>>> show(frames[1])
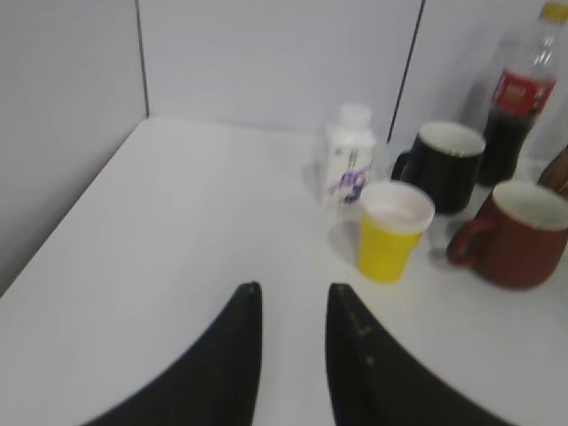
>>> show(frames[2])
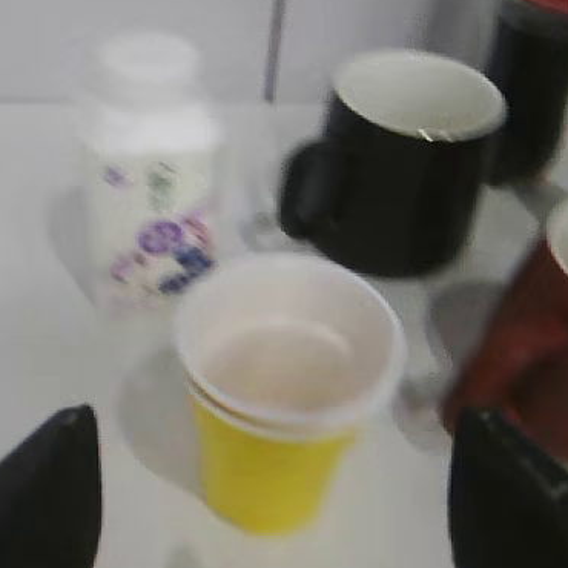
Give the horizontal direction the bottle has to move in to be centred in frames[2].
Right.
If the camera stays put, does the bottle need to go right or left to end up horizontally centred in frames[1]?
Left.
